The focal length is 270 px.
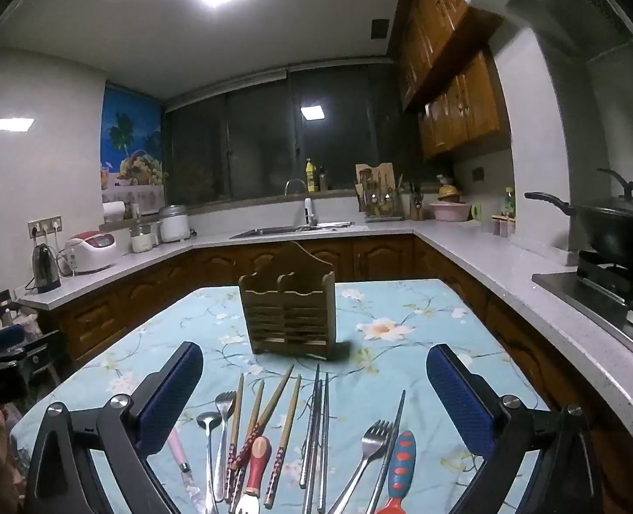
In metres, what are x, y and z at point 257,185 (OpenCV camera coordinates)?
(-0.514, -0.634, 2.280)

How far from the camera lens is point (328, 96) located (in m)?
2.041

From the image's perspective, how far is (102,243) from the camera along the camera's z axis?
1.111m

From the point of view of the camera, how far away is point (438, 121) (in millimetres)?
1448

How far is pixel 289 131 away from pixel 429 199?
50.94 inches

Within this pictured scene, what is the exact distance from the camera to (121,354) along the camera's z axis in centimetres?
43.0

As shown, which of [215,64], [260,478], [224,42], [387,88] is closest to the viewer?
[260,478]

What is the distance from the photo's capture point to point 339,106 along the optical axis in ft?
6.720

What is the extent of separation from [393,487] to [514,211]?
1404 mm

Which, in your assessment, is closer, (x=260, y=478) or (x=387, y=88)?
(x=260, y=478)

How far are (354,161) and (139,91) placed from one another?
2.120 meters

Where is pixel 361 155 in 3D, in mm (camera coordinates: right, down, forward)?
(372, -833, 2093)

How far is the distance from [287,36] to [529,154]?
70.43 inches

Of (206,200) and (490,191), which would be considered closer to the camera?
(490,191)

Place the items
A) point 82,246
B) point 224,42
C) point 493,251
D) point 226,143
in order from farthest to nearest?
point 226,143
point 224,42
point 82,246
point 493,251

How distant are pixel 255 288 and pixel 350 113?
2.073m

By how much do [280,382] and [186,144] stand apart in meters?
2.612

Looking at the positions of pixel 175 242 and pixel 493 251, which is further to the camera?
pixel 175 242

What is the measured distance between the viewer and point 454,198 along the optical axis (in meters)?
1.753

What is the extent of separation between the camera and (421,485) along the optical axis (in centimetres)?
17.0

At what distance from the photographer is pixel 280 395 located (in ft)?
1.099

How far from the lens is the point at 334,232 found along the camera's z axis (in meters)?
1.560

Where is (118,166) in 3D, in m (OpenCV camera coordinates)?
(-1.606, -0.754, 1.674)
